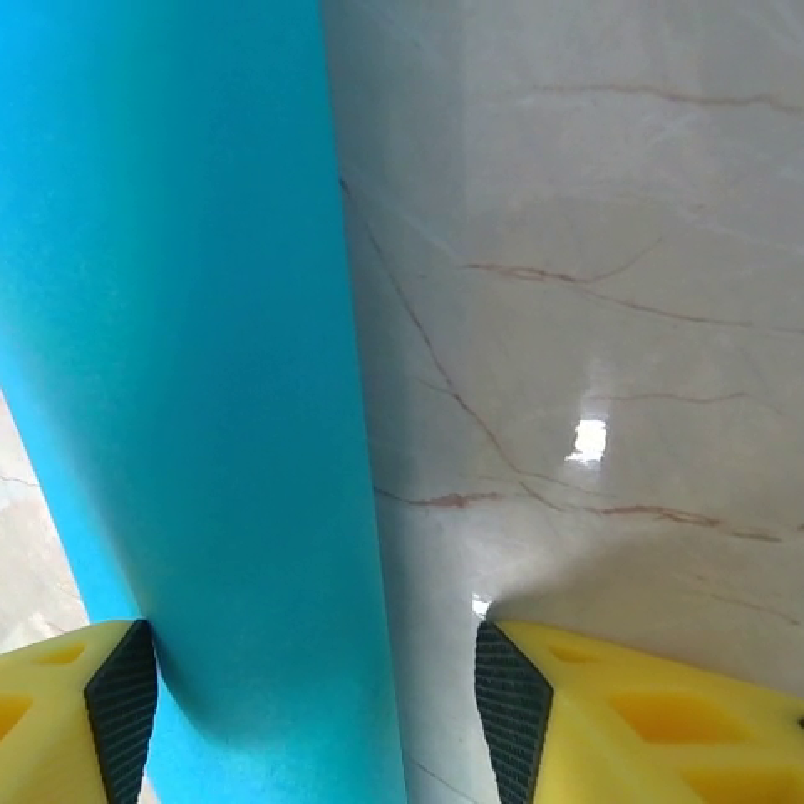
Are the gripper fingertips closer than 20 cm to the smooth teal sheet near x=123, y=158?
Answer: Yes.
